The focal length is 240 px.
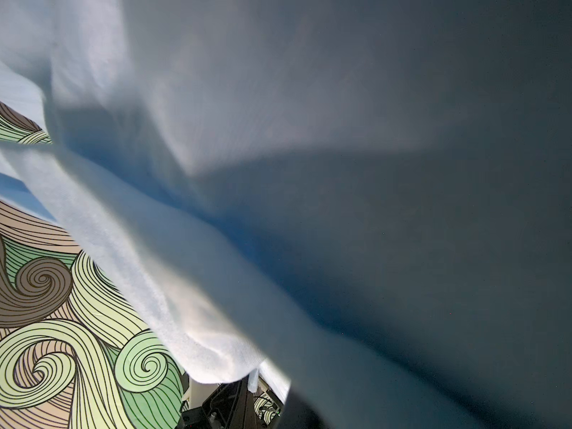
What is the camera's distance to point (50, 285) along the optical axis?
695 mm

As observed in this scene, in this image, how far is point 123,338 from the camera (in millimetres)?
727

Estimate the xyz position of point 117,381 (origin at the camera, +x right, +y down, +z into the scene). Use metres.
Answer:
(-0.440, 0.415, 0.706)

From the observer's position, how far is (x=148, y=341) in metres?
0.74

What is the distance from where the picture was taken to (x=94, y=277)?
729 mm

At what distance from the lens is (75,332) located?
0.69m

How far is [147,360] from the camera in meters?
0.74

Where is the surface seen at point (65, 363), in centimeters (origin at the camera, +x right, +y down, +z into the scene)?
(-53.9, 34.4, 67.6)

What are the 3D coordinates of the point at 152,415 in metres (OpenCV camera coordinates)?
(-0.361, 0.516, 0.721)

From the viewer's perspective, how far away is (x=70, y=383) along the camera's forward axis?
2.207 ft

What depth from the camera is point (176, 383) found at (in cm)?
75.1

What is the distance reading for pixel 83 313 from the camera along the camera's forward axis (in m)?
0.71
